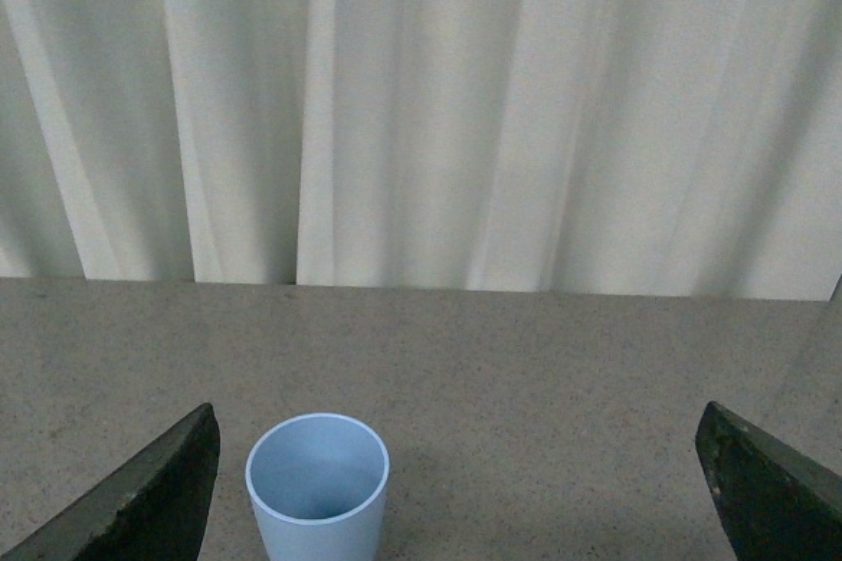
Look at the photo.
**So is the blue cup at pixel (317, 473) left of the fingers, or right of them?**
Left

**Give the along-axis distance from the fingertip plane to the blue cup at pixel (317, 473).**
~185 millimeters

